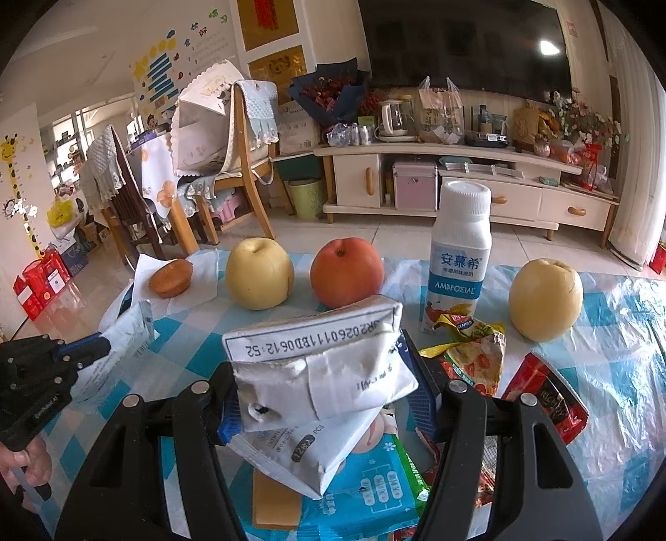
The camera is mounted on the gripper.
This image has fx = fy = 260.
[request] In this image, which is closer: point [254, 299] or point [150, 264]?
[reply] Point [254, 299].
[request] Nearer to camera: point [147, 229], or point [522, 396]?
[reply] Point [522, 396].
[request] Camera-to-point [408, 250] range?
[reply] 1139 mm.
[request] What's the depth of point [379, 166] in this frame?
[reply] 1185 mm.
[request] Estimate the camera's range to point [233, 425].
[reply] 72 mm.
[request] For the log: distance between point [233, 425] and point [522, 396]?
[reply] 101 mm.
